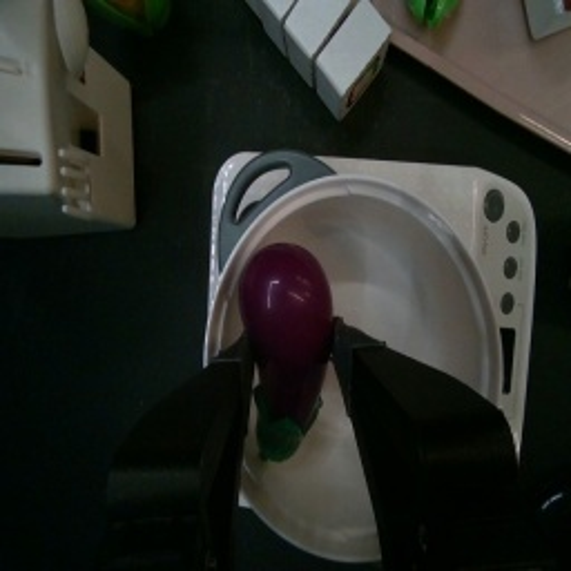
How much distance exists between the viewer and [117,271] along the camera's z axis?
0.749 ft

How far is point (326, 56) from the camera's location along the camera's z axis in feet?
0.563

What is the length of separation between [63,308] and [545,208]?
30.4 centimetres

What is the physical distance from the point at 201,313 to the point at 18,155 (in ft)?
0.371

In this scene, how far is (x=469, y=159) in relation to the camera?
19.9cm

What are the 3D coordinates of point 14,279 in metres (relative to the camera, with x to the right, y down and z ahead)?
(-0.187, -0.004, 0.238)

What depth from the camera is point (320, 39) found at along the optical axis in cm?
17.1

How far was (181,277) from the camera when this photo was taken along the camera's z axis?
22.3cm

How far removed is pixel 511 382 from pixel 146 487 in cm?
20.2

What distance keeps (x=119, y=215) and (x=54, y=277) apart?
0.234ft

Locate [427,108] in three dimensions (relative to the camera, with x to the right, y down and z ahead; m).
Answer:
(0.081, -0.077, 0.199)

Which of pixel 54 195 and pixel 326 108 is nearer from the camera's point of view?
pixel 54 195

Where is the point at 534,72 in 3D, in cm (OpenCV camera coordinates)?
(13.7, -8.9, 19.1)

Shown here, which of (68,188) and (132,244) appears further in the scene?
(132,244)

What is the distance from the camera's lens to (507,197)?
0.611 feet

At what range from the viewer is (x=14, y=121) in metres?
0.136

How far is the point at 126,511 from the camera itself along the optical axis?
0.226 feet

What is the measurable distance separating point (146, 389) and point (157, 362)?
0.016m

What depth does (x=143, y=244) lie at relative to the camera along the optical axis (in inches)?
8.84

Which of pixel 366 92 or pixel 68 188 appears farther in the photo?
pixel 366 92

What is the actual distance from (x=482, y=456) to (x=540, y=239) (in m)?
0.171
